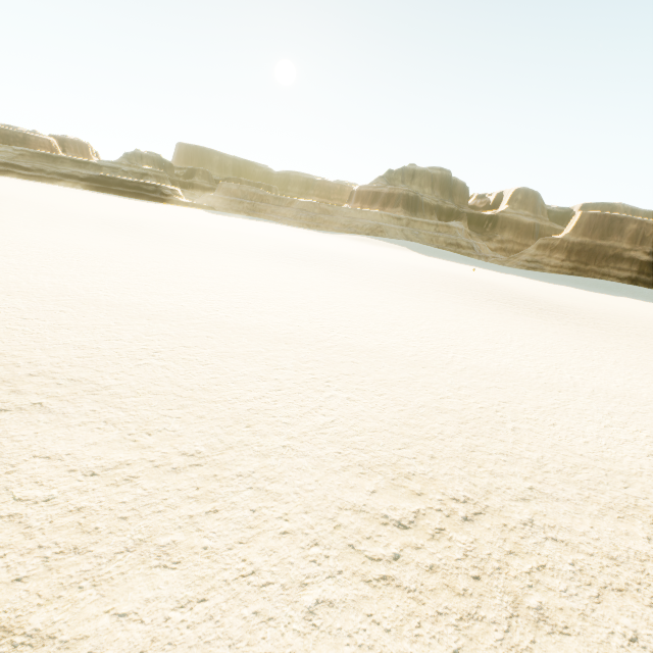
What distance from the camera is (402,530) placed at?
12.5 ft

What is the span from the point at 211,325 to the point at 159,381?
3.21 metres

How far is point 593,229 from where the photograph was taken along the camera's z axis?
71.3 metres

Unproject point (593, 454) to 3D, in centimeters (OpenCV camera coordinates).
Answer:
(495, 238, 606)

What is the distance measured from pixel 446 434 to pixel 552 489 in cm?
165

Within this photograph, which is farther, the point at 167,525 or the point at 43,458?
the point at 43,458

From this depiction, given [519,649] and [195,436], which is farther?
[195,436]

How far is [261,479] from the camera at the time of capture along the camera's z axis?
164 inches

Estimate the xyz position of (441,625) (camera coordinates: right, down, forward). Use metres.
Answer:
(1.03, 2.68, 2.92)

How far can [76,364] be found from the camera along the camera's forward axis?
5957mm

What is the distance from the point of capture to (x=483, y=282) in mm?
34719

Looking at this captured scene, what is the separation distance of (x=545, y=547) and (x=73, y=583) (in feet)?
16.1

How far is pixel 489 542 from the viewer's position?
3.84 metres

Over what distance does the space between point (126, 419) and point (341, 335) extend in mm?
6412

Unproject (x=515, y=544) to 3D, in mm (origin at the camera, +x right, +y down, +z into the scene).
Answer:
(2250, 2589, 3881)

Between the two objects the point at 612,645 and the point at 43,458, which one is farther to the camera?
the point at 43,458

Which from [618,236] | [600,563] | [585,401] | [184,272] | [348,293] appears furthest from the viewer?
[618,236]

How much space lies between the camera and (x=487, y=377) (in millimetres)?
8859

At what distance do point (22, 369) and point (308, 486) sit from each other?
17.2ft

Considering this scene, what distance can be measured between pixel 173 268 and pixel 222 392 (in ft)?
36.6

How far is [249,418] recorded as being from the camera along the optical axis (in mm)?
5309

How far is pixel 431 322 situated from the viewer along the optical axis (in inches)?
535

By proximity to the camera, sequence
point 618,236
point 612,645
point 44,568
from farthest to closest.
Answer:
point 618,236, point 612,645, point 44,568
